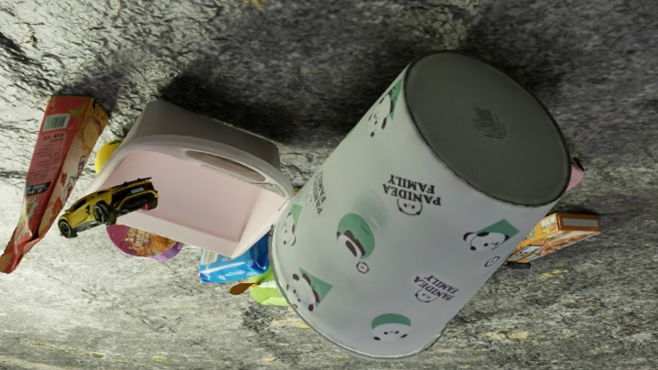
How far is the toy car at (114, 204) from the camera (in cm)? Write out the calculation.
Endpoints: (57, 224), (157, 192)
Real span ≈ 12.0 cm
Span in pixels = √((157 - 57)² + (224 - 192)²) = 105 px
Focal length ≈ 840 px
Distance from the camera = focal length · real span / span in pixels = 840 · 12.0 / 105 = 96.0 cm
